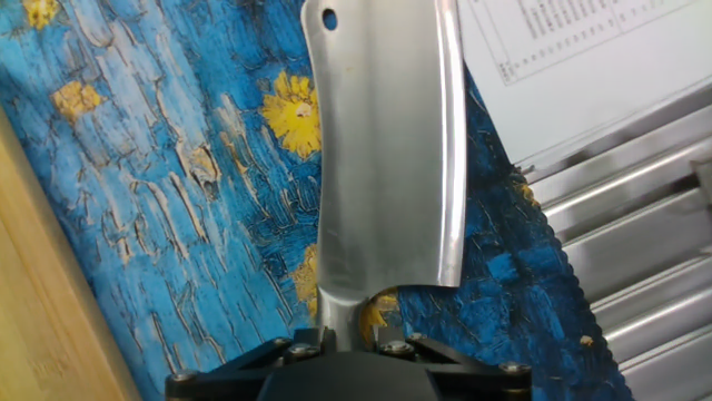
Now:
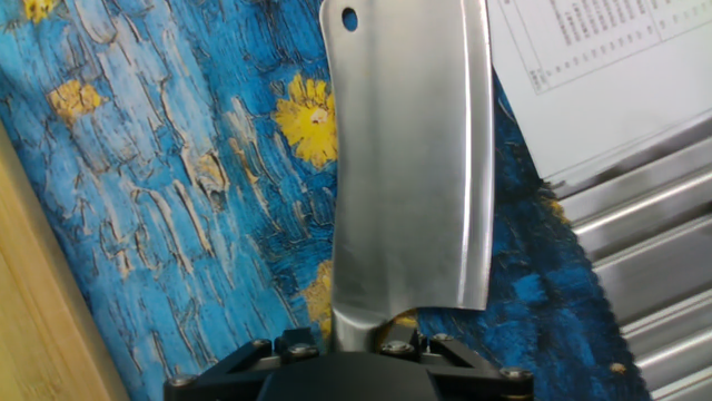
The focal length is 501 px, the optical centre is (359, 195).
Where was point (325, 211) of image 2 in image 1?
[310, 197]
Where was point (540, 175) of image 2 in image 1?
[510, 161]
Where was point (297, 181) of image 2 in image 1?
[284, 170]
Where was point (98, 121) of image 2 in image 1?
[98, 119]
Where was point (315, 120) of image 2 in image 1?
[300, 114]
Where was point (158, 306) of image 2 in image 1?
[157, 289]
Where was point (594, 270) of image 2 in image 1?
[563, 248]
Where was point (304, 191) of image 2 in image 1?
[290, 179]
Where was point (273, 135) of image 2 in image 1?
[260, 128]
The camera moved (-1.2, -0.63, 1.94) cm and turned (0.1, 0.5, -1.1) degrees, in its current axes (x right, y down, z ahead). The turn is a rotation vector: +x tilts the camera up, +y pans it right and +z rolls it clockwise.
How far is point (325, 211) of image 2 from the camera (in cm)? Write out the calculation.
In image 1: (310, 197)
Lens distortion: small
Corrected for the turn = (310, 197) rotated by (-0.1, -0.5, 1.1) degrees = (306, 197)
Shift in x = 306 − 325 = -19 px
Pixels from centre = 306 − 359 = -53 px
Depth = (focal length × move right − pixels from centre × move ahead) / shift = (501 × (-1.2) − (-53) × 1.94) / (-19) = (-601.2 − (-102.82)) / (-19) = -498.38 / (-19) = 26.2 cm
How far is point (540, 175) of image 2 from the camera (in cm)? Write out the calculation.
In image 1: (510, 161)
Lens distortion: small
Corrected for the turn = (510, 161) rotated by (-0.1, -0.5, 1.1) degrees = (506, 165)
Shift in x = 506 − 540 = -34 px
Pixels from centre = 506 − 359 = 147 px
Depth = (focal length × move right − pixels from centre × move ahead) / shift = (501 × (-1.2) − 147 × 1.94) / (-34) = (-601.2 − 285.18) / (-34) = -886.38 / (-34) = 26.1 cm
